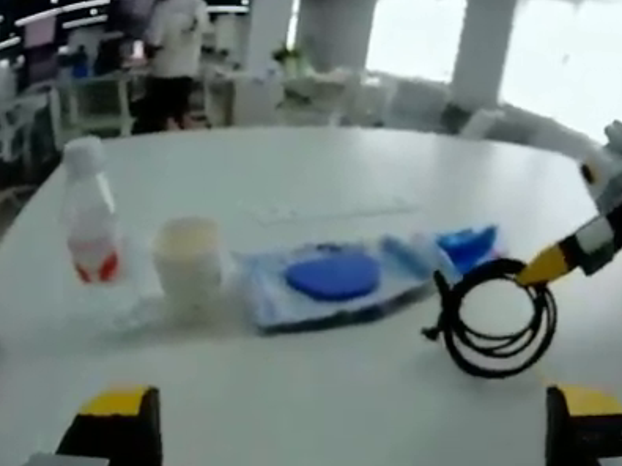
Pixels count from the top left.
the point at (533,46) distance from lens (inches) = 76.6
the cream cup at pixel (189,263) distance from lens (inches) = 10.3
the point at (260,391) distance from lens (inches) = 9.5
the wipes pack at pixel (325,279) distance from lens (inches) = 13.8
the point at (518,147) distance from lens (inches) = 54.0
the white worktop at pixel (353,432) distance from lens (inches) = 8.4
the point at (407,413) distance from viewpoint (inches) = 9.0
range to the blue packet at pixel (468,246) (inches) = 16.0
